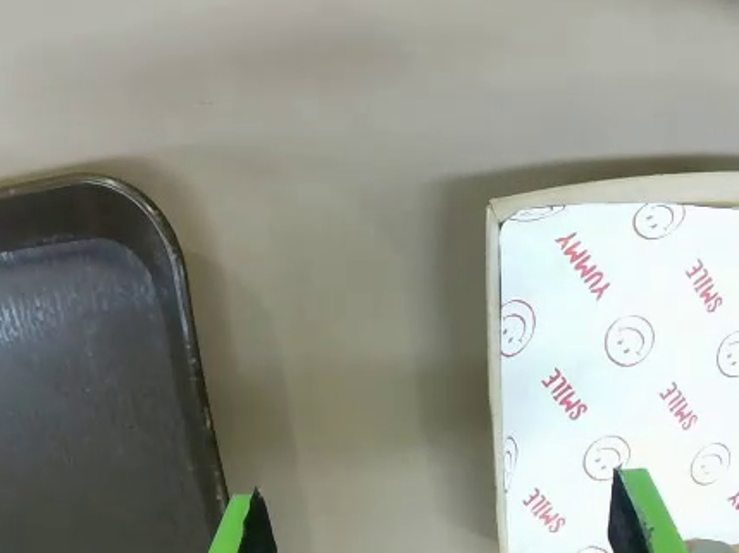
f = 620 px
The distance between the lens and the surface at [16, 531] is 204 millimeters.
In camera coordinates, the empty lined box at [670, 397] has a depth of 197 millimeters.
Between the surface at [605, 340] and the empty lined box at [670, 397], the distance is 35 millimeters.
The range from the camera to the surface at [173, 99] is 182 millimeters.
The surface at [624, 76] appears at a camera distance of 180 millimeters.
